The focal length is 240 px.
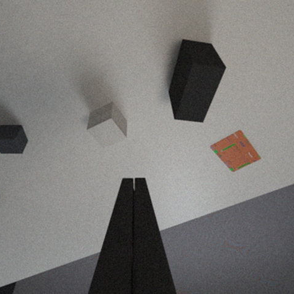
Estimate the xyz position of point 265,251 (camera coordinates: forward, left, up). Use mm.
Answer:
(2275, -1090, -966)

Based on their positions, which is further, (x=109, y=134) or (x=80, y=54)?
(x=109, y=134)

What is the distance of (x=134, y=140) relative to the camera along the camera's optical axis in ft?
1.244

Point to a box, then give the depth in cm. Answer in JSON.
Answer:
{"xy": [194, 80], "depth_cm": 24.6}

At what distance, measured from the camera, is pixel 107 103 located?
33.0 cm

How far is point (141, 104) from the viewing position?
335 mm

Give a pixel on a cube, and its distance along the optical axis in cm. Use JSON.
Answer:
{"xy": [10, 139], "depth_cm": 32.6}

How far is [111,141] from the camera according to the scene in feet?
1.076

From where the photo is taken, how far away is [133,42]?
0.907ft

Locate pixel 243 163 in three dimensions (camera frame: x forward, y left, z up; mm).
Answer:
(430, -168, -29)

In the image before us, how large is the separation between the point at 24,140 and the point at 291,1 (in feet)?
1.214

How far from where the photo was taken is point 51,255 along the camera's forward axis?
25.78 inches

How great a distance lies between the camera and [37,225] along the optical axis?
54.3cm

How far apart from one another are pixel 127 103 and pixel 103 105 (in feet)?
0.107

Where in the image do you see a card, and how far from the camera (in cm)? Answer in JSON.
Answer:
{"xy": [236, 151], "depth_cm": 40.8}

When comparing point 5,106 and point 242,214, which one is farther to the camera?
point 242,214

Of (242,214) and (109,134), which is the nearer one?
(109,134)

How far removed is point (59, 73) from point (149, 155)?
0.607 ft

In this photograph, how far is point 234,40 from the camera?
0.921ft

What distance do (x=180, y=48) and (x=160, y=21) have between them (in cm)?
3.7

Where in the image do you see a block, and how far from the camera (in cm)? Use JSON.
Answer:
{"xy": [107, 125], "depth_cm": 30.9}
